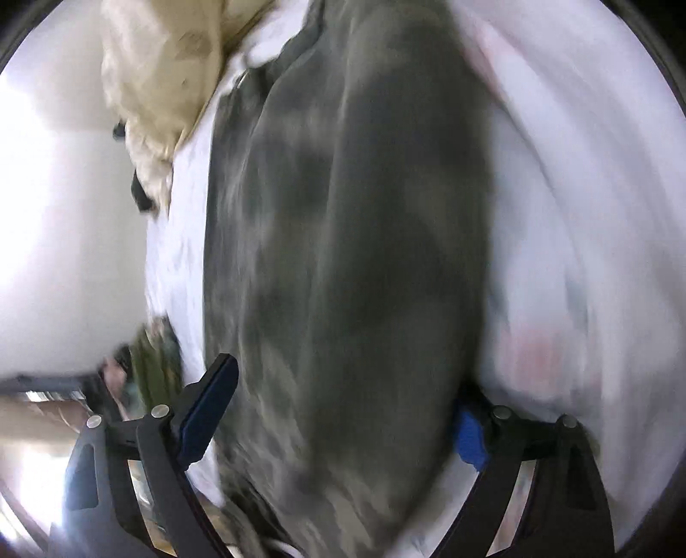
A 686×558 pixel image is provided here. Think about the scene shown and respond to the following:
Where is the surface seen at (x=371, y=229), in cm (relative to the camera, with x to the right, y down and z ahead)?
(1.2, -1.7, 8.0)

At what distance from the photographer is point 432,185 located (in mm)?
73

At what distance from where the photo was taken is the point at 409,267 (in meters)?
0.080

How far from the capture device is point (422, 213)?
2.97 inches

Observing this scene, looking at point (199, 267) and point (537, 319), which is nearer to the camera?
point (537, 319)

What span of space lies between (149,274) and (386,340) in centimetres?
135.7

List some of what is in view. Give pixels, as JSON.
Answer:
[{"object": "beige blanket", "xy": [162, 77]}, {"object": "camouflage pants", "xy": [343, 258]}]

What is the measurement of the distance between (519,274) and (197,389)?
0.372 feet

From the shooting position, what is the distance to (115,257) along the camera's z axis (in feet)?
3.895

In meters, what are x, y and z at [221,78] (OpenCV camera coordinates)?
(-0.187, -0.347, 0.310)

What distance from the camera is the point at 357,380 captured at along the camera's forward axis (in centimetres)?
9.3

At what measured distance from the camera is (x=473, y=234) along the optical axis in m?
0.075

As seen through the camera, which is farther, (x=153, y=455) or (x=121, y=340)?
(x=121, y=340)

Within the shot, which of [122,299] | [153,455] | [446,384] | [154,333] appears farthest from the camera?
[122,299]

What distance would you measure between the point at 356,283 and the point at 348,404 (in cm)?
4.8

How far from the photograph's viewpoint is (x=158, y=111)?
1.035ft

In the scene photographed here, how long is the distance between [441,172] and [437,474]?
0.120 metres

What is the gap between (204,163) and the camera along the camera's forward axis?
0.336 meters
